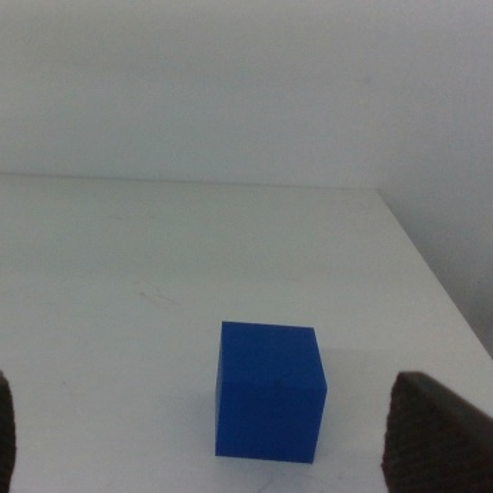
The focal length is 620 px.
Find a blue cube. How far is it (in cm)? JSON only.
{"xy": [270, 388], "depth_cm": 28.7}
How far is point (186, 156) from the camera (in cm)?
63.9
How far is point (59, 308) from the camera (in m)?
0.429
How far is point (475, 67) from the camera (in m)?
0.592
